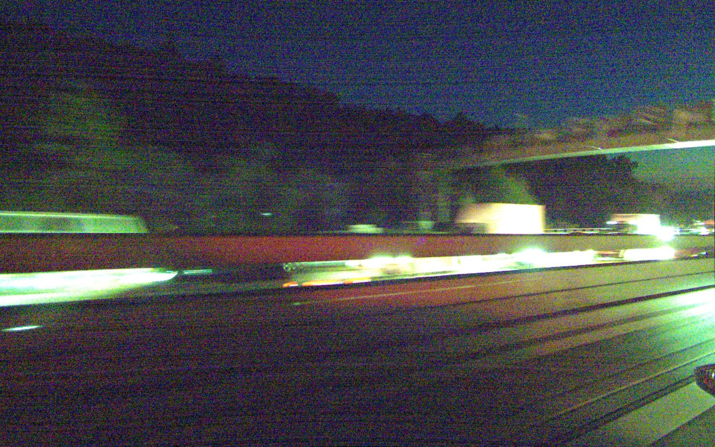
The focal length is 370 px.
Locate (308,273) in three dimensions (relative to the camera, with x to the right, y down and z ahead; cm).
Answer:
(-42, 37, 303)

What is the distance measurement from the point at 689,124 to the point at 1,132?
292 feet

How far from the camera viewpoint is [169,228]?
24.5 metres

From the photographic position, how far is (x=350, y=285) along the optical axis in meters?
2.32

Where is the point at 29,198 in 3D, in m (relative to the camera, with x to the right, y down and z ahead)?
(-17.93, -1.46, 19.91)

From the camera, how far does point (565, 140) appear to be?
23.6m

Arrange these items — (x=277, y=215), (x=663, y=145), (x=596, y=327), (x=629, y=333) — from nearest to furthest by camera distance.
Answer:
1. (x=596, y=327)
2. (x=629, y=333)
3. (x=663, y=145)
4. (x=277, y=215)

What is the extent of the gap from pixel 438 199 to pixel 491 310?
32228mm

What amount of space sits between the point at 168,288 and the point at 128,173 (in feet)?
85.1

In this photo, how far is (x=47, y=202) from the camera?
20.5 meters

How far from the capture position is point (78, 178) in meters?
21.7

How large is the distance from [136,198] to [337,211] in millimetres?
15725

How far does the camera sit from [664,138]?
18.5 meters

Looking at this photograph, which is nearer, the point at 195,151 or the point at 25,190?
the point at 25,190

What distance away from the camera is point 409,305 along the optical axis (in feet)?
8.07

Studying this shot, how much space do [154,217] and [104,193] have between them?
3716mm

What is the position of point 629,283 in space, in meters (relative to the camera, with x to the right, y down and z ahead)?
(2.91, 0.59, 3.97)

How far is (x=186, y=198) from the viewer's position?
78.7 ft

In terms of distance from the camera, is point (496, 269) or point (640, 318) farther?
point (640, 318)

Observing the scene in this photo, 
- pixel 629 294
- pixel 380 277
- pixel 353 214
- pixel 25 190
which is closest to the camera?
pixel 380 277

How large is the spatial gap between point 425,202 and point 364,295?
32.7m

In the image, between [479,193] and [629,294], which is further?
[479,193]

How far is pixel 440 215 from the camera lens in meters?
34.0
